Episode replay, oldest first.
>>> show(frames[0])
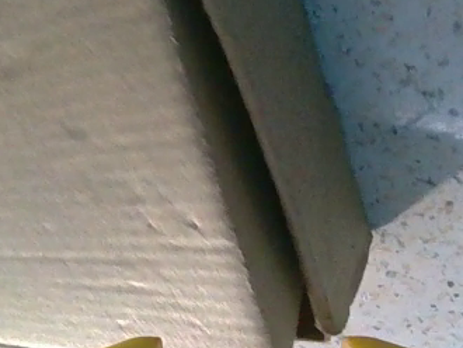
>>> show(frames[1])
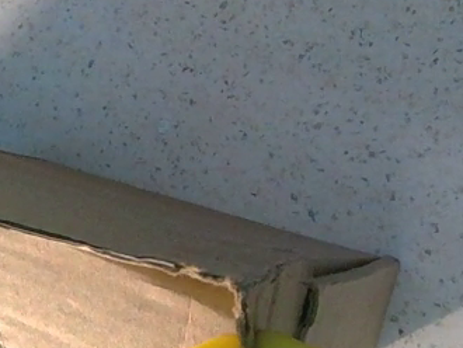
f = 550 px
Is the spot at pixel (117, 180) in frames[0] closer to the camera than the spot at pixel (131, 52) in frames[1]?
Yes
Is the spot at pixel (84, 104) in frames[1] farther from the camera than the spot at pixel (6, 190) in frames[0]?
Yes
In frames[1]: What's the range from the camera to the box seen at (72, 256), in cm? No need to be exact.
11 cm
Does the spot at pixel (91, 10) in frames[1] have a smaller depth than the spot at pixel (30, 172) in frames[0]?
No
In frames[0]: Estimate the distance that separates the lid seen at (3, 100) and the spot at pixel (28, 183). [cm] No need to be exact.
2 cm
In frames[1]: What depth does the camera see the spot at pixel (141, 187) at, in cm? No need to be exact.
29 cm
